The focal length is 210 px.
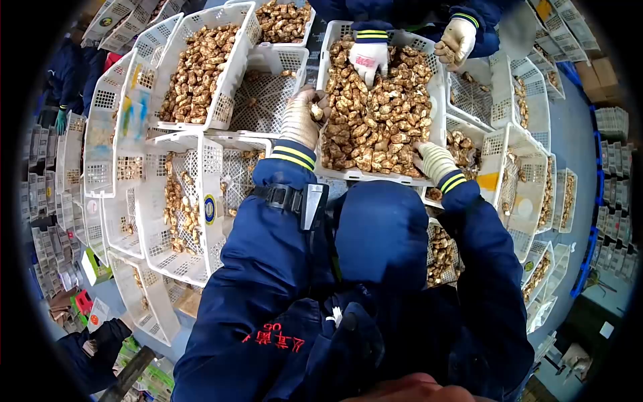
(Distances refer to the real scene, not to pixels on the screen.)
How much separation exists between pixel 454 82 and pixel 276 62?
0.82m

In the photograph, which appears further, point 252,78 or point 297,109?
point 252,78

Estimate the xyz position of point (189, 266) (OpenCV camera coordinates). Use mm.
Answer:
(-526, 250, 589)

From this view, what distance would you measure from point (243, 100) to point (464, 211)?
0.89 m

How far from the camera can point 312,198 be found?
11.33 inches

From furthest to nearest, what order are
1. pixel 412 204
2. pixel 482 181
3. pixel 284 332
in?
pixel 482 181
pixel 412 204
pixel 284 332

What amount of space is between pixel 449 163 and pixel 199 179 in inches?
25.23

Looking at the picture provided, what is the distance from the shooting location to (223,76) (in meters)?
0.44

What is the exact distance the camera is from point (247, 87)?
747 mm

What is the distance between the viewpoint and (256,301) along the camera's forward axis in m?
0.22

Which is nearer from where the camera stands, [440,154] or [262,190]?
[262,190]

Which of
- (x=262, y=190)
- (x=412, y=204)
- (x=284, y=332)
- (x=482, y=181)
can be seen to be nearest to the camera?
(x=284, y=332)

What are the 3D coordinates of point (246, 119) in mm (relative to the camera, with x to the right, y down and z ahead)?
(-362, -334, 766)

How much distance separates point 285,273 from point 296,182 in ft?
0.43

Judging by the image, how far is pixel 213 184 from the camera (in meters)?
0.58

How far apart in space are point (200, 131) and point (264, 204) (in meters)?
0.37

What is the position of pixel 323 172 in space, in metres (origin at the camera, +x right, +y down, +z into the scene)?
(-0.023, -0.063, 0.502)

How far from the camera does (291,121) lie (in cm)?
30.6

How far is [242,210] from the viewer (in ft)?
0.93

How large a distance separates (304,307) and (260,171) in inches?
7.93

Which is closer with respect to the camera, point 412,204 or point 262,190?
point 262,190

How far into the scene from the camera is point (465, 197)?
35.2cm

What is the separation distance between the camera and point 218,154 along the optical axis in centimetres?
59.0
